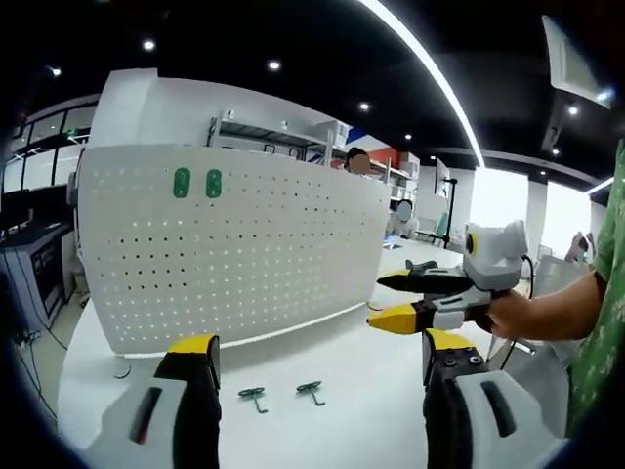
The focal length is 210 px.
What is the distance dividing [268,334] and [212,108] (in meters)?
2.809

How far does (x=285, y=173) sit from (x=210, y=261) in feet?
0.661

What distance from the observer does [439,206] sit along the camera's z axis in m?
4.582

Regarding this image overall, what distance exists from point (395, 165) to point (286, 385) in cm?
526.5

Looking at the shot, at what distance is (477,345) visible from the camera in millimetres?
383

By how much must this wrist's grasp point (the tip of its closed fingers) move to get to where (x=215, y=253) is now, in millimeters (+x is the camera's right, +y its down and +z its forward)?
(-165, -27, 186)

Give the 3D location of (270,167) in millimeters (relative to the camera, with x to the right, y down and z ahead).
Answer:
(-82, -123, 335)

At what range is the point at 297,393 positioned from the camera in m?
0.274

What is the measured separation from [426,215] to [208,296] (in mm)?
5507

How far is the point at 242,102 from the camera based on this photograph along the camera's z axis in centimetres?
227.1

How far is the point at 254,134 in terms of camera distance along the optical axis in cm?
230.6

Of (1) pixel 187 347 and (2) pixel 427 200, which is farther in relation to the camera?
(2) pixel 427 200

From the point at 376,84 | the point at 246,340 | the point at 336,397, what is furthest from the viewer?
the point at 376,84

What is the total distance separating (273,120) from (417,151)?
12.935ft

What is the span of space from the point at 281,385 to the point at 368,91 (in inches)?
143.16

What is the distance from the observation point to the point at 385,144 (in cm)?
438.3

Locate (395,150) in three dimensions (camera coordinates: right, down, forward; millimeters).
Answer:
(1963, -2230, 4629)

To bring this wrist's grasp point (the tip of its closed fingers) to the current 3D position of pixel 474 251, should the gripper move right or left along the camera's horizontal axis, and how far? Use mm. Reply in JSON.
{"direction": "right", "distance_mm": 170}

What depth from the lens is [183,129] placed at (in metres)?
1.894

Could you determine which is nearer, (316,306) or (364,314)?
(316,306)

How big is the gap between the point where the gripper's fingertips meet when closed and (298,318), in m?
0.365

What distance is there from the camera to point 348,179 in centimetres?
45.4

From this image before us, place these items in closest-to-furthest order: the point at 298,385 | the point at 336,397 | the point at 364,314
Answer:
the point at 336,397 < the point at 298,385 < the point at 364,314

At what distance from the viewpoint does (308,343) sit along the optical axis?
0.413 meters

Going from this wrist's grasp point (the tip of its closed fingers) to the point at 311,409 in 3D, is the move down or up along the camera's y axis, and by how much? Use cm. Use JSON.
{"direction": "down", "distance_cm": 21.6}

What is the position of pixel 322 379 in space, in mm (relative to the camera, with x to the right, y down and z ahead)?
(10, 254, 312)

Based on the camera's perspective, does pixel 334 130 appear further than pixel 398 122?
No
